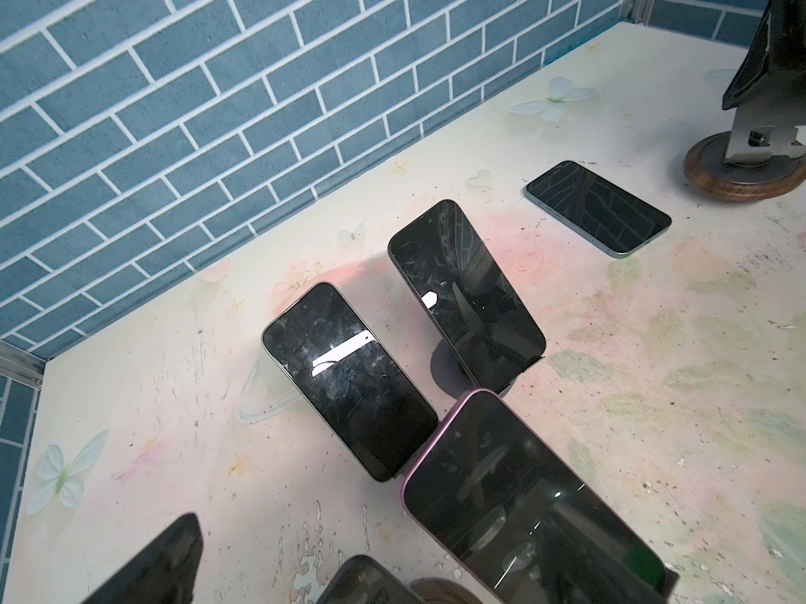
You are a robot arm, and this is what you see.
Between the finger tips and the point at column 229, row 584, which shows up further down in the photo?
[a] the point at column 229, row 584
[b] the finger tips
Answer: a
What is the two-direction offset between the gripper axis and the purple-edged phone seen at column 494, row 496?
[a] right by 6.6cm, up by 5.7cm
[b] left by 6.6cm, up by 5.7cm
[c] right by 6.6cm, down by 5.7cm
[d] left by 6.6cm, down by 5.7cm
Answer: c
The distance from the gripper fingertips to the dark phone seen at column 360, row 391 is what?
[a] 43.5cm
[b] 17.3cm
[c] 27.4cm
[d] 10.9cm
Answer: b
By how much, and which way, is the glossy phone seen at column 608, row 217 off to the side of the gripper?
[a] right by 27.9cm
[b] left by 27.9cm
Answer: a
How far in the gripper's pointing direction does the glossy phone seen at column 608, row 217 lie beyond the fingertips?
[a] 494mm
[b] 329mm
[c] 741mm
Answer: b
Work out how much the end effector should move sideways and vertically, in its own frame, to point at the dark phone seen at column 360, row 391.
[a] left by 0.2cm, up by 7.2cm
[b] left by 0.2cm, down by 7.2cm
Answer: b
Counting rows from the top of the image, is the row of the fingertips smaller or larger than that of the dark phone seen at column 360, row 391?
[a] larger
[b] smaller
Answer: a
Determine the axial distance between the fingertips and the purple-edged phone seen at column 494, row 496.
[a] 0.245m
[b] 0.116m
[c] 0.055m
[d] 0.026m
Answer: c
